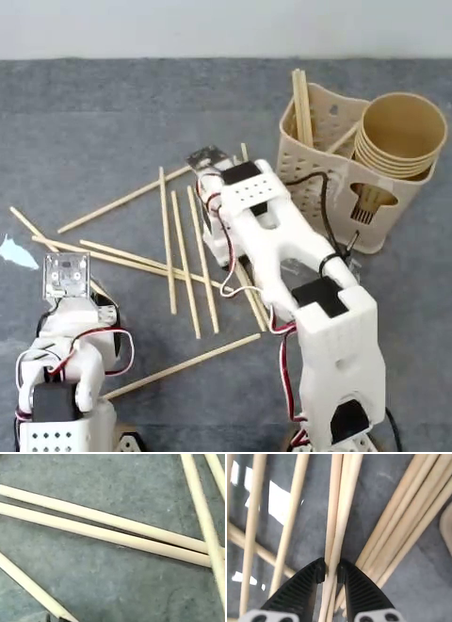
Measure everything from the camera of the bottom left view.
Camera distance of pixel (139, 561) (mm)? Format: JSON
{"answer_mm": 175}

Say the depth of pixel (92, 456). Report lengths in mm. Format: JSON
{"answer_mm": 202}

Which is nearer in depth, pixel (104, 619) or pixel (100, 465)? Format: JSON
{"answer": "pixel (104, 619)"}

How far away from the viewer does pixel (207, 595) sit (mm)? Format: JSON
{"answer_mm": 171}

Which is closer: pixel (65, 471), pixel (211, 614)? Format: JSON
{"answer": "pixel (211, 614)"}

How far does pixel (100, 465) sit from pixel (207, 595) (mm)? Format: JSON
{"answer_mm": 91}

